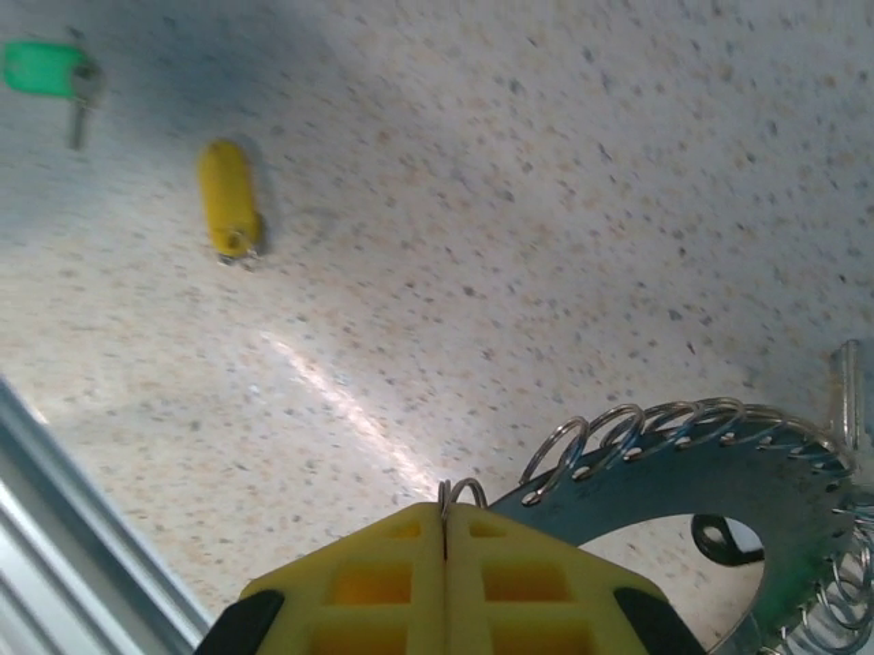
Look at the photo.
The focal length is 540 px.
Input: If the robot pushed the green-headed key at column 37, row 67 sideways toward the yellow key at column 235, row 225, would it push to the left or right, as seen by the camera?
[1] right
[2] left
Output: 1
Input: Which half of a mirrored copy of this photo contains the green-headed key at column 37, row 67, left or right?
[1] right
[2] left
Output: 1
